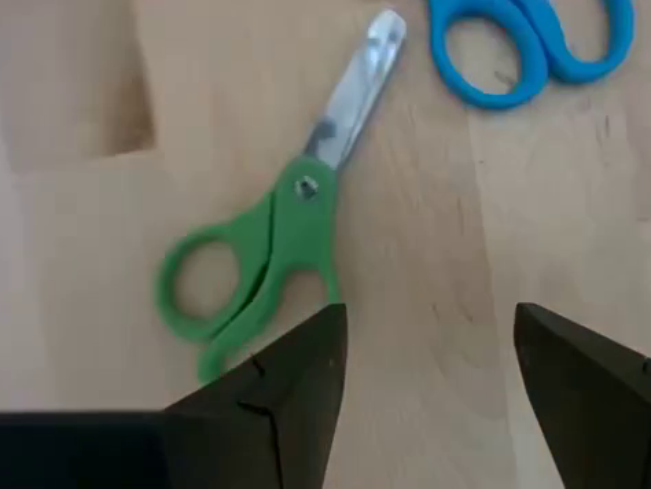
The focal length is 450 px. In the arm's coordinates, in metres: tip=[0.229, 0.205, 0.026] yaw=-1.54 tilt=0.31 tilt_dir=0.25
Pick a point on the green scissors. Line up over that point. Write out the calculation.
Green scissors: pixel (264, 253)
Spot straight below the gripper: (428, 299)
Gap right in the image ≈ -0.049 m
Gap up in the image ≈ 0.015 m
Image right, in the arm's axes = (cos(yaw), sin(yaw)) = (cos(-1.54), sin(-1.54)) = (0.031, -1.000)
Image up, in the arm's axes = (-sin(yaw), cos(yaw)) = (1.000, 0.031)
Move = gap right × image right + gap up × image up = -0.049 × (0.031, -1.000) + 0.015 × (1.000, 0.031) = (0.013, 0.049) m
New position = tip + move = (0.229, 0.205) + (0.013, 0.049) = (0.242, 0.254) m
Length of the move = √(0.013² + 0.049²) = 0.051 m
Lined up before moving (within 0.02 m)? 0.051 ≥ 0.02, so no
